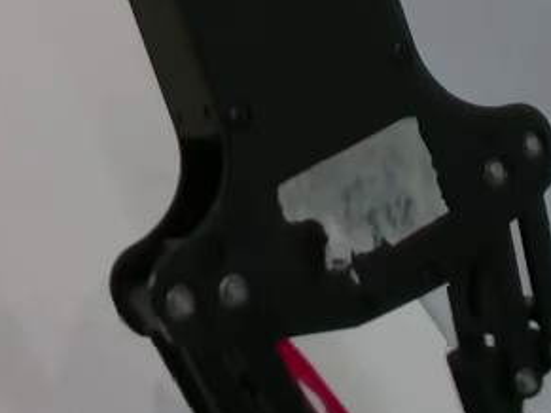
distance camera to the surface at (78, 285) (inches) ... 18.5
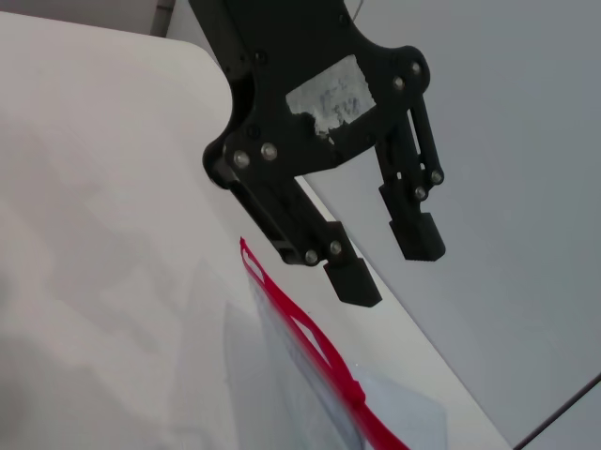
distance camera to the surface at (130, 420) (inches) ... 12.7
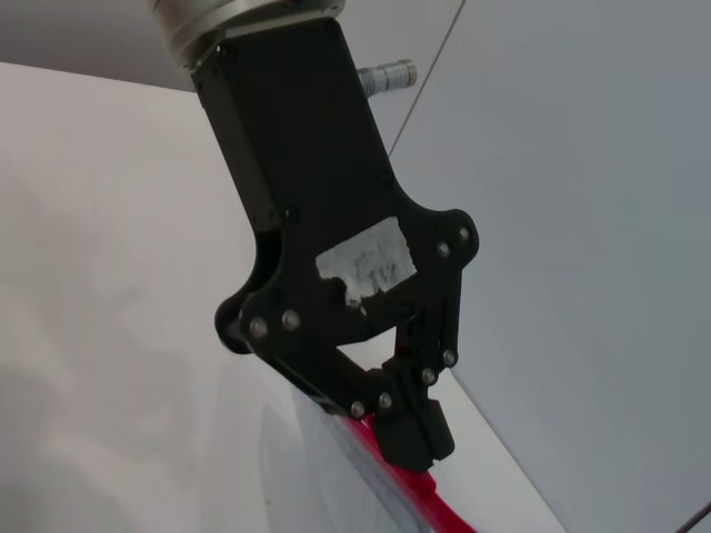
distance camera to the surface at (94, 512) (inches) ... 13.1
